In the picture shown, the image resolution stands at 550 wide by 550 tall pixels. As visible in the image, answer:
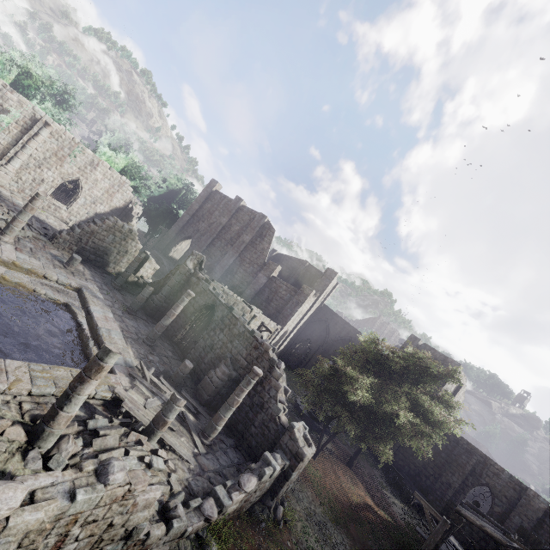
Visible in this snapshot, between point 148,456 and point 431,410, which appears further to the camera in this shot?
point 431,410

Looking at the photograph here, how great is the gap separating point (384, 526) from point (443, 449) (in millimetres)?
12358

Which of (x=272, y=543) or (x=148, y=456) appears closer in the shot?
(x=148, y=456)

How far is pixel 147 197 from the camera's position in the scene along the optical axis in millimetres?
44031

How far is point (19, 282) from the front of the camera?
44.2 feet

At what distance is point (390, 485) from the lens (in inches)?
1004

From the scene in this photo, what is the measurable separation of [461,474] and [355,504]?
1372 centimetres

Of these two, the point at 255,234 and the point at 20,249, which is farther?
the point at 255,234

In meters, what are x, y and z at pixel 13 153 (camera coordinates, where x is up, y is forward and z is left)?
(9.97, 22.55, 21.45)

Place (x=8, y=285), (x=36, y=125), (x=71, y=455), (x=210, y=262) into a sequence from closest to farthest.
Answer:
(x=71, y=455), (x=8, y=285), (x=36, y=125), (x=210, y=262)

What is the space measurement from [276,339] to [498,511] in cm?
2320

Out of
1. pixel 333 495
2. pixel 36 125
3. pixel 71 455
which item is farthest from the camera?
pixel 36 125

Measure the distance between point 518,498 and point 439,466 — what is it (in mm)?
5631

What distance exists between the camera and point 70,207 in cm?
2702

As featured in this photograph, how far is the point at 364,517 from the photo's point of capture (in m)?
17.4

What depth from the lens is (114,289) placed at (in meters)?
20.5

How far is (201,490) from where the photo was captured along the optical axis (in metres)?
9.97

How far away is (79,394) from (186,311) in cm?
1284

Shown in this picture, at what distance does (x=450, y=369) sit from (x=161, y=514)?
21.3 metres

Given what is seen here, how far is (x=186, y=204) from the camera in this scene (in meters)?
46.1

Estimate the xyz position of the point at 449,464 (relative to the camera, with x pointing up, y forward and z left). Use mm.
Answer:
(-17776, 25797, -16405)

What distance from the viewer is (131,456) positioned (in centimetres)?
604

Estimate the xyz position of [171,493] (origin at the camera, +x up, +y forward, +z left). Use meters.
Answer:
(-6.96, 8.75, 3.29)
